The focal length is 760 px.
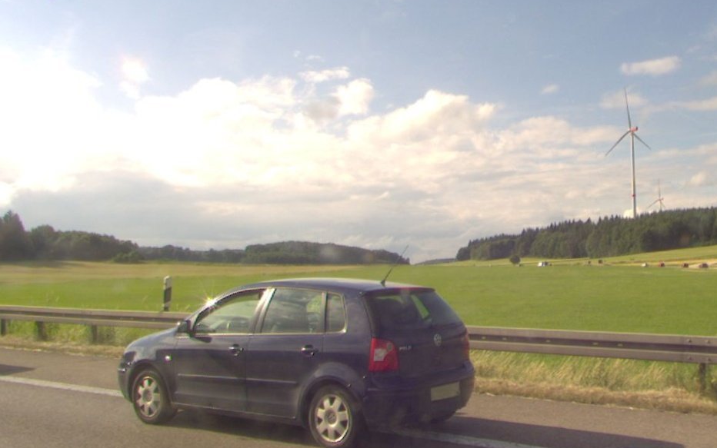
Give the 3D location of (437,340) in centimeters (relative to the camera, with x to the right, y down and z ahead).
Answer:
(70, 98, 663)

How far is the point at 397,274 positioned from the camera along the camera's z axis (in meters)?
7.09

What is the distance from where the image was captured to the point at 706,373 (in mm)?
8000

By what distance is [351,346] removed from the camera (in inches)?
253

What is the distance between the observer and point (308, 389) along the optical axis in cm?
661

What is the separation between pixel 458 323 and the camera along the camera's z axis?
23.4 feet

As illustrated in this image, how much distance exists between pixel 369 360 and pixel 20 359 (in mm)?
10088

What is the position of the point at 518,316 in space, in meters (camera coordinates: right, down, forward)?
(10.33, 5.81, 47.93)

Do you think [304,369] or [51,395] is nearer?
[304,369]

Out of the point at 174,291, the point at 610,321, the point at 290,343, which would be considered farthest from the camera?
the point at 610,321

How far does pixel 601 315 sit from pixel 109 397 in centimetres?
4193

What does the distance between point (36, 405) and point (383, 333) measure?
5.09 metres

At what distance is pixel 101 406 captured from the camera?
9.22m

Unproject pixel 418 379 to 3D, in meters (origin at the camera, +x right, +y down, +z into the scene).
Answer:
(0.51, 1.28, 6.41)

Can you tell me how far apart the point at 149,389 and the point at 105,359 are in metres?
6.42

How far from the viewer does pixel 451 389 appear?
6581mm

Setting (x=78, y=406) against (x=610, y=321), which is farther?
(x=610, y=321)

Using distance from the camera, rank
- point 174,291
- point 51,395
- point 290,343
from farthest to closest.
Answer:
point 174,291 > point 51,395 > point 290,343

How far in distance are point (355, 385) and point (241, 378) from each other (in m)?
1.32

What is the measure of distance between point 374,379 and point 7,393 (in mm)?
6125

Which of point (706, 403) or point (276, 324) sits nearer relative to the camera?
point (276, 324)

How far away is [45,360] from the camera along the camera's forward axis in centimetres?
1415

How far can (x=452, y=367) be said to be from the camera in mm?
6828
